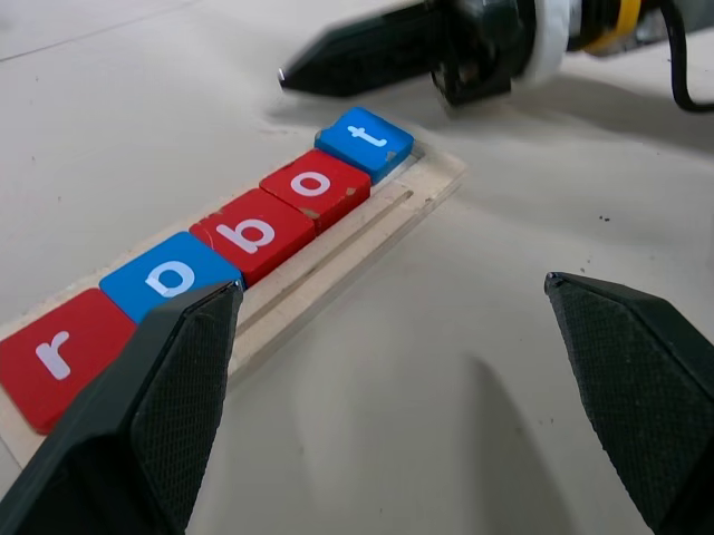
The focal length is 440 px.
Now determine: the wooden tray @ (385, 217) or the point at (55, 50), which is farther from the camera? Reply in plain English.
The point at (55, 50) sits farther back.
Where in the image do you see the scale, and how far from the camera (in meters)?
I don't see a scale.
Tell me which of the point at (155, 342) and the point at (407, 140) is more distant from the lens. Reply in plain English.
It would be the point at (407, 140).
